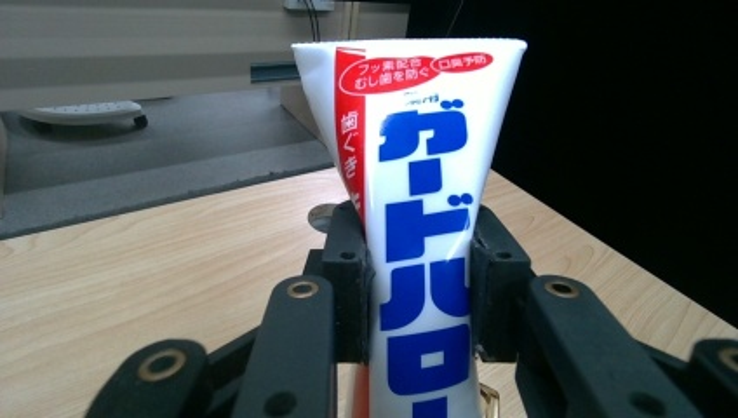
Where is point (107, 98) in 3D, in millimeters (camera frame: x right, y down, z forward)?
(-744, -315, 1063)

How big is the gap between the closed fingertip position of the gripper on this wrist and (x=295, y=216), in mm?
275

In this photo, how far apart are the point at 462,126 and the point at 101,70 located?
4.092 ft

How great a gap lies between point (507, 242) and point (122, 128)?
5.847 feet

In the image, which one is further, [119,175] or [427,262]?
[119,175]

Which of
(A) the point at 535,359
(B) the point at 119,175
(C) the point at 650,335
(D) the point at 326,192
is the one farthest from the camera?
(B) the point at 119,175

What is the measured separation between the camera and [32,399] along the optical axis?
0.702 feet

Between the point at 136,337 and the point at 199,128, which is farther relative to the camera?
the point at 199,128

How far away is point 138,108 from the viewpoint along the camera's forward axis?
1.484 metres

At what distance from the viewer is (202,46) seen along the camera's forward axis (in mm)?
1114

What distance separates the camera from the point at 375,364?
0.083 m

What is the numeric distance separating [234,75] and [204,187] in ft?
1.259

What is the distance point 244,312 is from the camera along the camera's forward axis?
27.9 cm

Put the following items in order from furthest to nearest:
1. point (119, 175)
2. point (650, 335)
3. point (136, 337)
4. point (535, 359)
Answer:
point (119, 175) → point (650, 335) → point (136, 337) → point (535, 359)

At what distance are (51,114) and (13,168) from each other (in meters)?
0.226

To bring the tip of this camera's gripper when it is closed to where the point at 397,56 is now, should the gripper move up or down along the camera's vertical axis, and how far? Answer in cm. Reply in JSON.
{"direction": "up", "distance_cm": 4.0}

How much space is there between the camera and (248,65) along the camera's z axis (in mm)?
1220

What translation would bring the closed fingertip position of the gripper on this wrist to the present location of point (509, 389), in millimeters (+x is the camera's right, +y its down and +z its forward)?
(87, 117, 146)

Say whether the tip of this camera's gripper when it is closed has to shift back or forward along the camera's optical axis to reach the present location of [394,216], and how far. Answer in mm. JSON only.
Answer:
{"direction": "back", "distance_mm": 29}

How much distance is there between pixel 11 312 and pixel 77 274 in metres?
0.042

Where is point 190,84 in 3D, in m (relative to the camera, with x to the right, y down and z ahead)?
(-0.552, -0.385, 1.160)

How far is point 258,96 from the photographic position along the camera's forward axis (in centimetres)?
195.4

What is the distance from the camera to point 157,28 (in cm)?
102.5

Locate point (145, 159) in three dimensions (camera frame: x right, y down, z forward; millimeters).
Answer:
(-811, -181, 1361)

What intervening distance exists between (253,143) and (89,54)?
649 mm

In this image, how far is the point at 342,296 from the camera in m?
0.077

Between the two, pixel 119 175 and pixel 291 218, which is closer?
pixel 291 218
